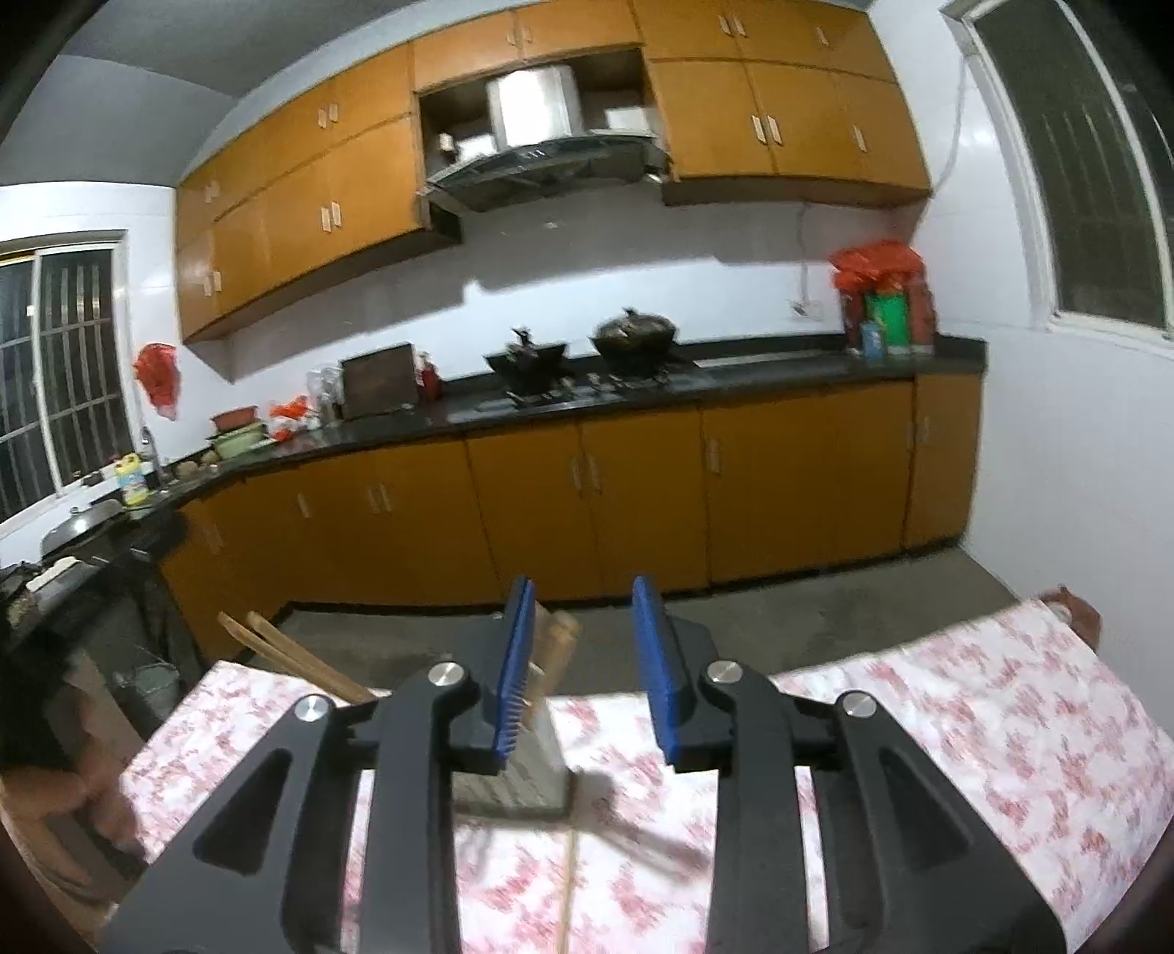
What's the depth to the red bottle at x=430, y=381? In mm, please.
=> around 1904 millimeters
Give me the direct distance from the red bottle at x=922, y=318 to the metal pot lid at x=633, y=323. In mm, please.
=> around 1255 millimeters
